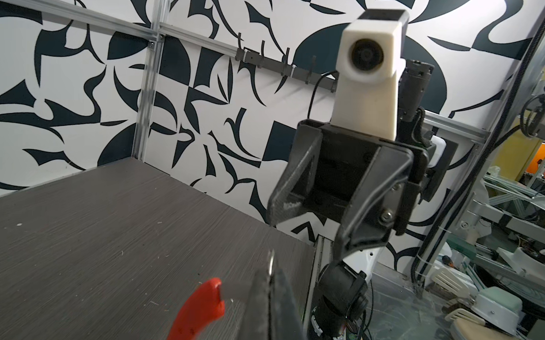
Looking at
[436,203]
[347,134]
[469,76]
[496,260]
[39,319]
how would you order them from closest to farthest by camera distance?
[347,134], [39,319], [469,76], [436,203], [496,260]

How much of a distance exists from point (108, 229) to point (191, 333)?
2.031 ft

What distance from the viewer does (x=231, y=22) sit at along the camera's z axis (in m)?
0.726

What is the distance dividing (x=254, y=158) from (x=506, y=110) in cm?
67.1

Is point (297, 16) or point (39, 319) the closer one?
point (39, 319)

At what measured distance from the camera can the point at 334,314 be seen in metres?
0.461

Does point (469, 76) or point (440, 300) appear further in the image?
point (440, 300)

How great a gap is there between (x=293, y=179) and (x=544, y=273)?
1355 mm

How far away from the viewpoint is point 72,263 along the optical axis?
0.476m

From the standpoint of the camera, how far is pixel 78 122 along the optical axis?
68.4 cm

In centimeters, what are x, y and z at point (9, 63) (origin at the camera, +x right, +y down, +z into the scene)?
(-55.8, -21.1, 49.1)

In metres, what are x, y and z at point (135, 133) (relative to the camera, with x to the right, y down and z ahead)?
(-0.515, -0.131, 0.901)

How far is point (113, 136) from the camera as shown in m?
0.818

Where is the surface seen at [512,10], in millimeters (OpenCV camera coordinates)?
(565, -353, 551)

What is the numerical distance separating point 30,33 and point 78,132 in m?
0.264

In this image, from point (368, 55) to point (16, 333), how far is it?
553 millimetres

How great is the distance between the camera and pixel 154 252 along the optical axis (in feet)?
1.838

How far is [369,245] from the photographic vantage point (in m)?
0.163

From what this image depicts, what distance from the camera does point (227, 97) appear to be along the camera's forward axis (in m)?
0.797

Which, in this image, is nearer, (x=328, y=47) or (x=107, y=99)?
(x=328, y=47)

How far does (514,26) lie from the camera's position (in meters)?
0.558

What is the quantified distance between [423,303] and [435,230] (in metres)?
0.186

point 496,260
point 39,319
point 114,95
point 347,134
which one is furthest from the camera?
point 496,260
